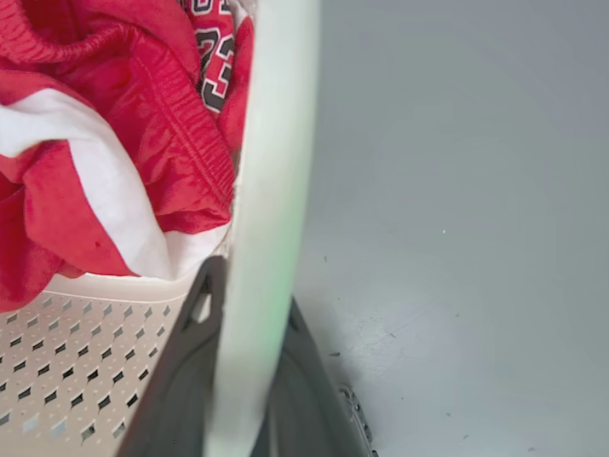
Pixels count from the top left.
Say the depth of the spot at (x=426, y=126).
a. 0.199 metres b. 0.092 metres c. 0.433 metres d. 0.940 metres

c.

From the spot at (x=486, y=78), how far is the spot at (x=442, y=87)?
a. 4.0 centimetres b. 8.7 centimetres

a.

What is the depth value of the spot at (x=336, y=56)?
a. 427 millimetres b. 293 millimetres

a.

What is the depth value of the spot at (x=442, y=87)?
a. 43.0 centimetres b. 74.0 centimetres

a.

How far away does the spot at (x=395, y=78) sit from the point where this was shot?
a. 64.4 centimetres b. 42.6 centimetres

b.

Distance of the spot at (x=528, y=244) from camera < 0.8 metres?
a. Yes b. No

a.

